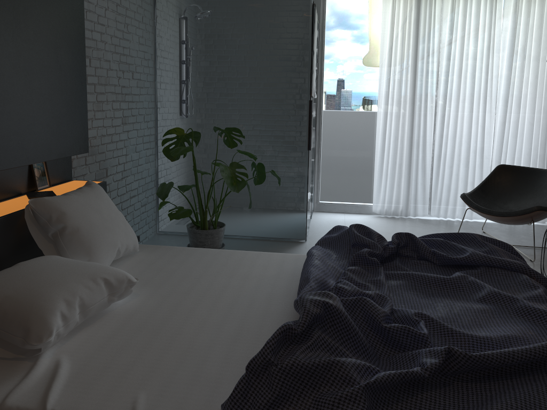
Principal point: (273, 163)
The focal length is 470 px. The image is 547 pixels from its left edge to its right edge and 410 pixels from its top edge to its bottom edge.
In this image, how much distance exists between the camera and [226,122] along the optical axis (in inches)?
166

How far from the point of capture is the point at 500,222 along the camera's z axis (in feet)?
13.3

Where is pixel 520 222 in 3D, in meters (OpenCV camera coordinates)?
(2.05, 0.50, 3.93)

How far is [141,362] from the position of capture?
1.49m

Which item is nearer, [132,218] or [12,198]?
[12,198]

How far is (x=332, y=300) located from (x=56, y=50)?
1.93 metres

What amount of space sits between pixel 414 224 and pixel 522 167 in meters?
1.17

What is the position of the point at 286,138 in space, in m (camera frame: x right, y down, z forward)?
(0.12, -0.22, 4.16)

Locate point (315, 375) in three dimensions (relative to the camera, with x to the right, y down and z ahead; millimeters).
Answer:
(111, 558, 1237)

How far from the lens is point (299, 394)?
1230 mm

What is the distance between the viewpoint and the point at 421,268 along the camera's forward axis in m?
2.11

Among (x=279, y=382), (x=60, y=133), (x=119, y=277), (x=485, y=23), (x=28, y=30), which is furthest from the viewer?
(x=485, y=23)

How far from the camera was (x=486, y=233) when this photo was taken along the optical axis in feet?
15.2

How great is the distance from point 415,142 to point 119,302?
3959mm

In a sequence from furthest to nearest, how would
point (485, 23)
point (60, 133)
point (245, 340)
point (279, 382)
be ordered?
point (485, 23) → point (60, 133) → point (245, 340) → point (279, 382)

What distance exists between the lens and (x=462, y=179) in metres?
5.12

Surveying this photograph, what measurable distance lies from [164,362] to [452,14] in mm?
4554

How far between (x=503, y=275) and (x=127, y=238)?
5.66ft

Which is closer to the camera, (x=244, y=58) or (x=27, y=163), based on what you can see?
(x=27, y=163)

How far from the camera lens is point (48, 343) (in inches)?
58.5

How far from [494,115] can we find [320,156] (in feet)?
6.17

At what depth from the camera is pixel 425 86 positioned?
5019 mm

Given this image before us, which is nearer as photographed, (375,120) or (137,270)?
(137,270)
